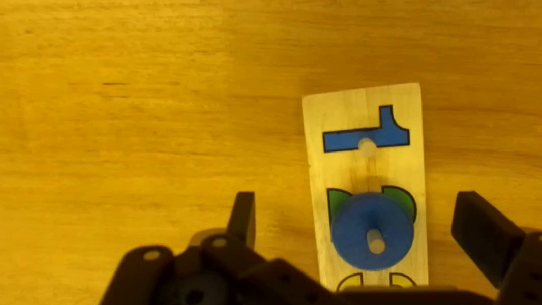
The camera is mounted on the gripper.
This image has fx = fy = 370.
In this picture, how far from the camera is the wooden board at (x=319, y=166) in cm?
18.7cm.
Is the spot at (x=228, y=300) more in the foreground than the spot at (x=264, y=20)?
Yes.
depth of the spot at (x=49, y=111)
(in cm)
20.2cm.
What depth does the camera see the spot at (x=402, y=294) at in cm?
9.2cm.
